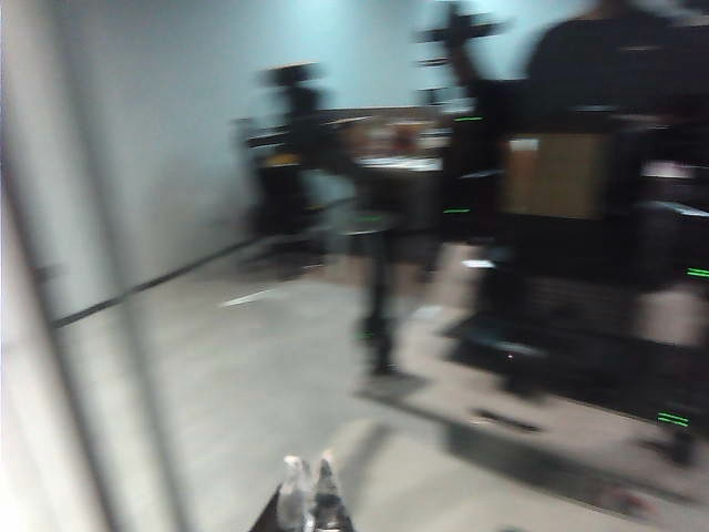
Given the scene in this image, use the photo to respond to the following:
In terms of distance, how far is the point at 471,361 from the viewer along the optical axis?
124.9cm

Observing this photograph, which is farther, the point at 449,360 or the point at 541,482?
the point at 449,360

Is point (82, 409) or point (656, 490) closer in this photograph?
point (82, 409)

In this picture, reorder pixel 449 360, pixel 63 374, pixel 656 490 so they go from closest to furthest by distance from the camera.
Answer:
pixel 63 374 < pixel 656 490 < pixel 449 360

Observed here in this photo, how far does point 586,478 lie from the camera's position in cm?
91.2

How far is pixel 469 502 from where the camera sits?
2.900 feet

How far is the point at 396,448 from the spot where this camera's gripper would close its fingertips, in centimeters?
98.8

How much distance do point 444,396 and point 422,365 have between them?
13.0 centimetres

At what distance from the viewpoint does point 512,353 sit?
1101mm

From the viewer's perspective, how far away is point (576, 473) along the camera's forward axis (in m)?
0.922

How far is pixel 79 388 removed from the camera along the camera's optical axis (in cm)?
62.4

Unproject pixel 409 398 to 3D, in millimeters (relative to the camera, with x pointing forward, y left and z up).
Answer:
(1132, -109, -301)

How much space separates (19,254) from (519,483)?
2.802 ft

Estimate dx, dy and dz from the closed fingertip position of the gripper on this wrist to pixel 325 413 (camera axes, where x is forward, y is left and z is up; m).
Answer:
(1.053, 0.073, -0.303)

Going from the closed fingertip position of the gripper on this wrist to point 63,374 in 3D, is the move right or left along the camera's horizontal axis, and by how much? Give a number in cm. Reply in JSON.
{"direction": "left", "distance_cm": 34.6}

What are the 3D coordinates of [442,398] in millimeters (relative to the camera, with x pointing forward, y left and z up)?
(1123, -182, -298)

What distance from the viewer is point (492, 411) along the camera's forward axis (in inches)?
42.11

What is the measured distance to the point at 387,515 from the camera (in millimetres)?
870

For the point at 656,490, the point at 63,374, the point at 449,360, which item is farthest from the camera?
the point at 449,360

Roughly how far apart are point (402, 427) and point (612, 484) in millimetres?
401

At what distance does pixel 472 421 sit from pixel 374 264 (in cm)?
38.8

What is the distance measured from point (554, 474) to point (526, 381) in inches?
8.99

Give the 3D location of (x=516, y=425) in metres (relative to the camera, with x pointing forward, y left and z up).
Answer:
(1.029, -0.317, -0.327)

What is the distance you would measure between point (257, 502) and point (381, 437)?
27.6 centimetres

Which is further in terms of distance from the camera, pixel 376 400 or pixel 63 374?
pixel 376 400

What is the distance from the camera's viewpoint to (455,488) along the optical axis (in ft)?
3.002
